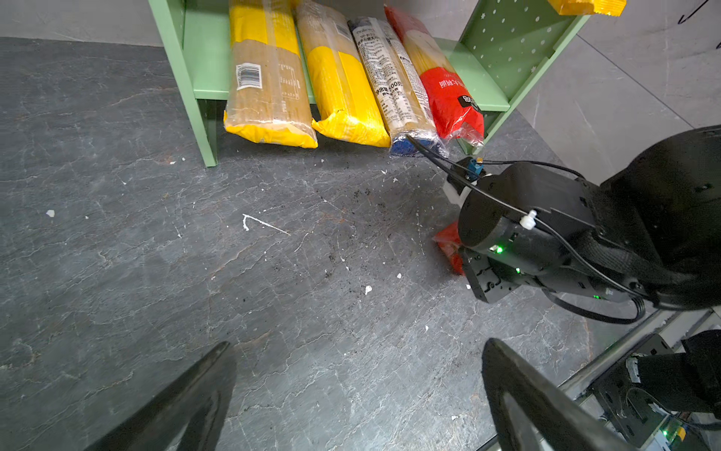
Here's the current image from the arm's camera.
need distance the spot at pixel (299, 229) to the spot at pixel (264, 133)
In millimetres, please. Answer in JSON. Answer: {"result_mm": 147}
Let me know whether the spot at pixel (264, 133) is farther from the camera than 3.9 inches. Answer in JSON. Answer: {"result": true}
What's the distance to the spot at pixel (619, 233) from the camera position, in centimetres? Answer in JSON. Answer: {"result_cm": 16.1}
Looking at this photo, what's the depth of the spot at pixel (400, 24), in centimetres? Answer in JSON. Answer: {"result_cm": 41.9}
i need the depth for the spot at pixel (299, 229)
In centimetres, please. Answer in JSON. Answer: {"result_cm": 35.8}
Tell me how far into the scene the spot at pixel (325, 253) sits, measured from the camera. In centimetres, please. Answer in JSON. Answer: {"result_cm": 35.0}
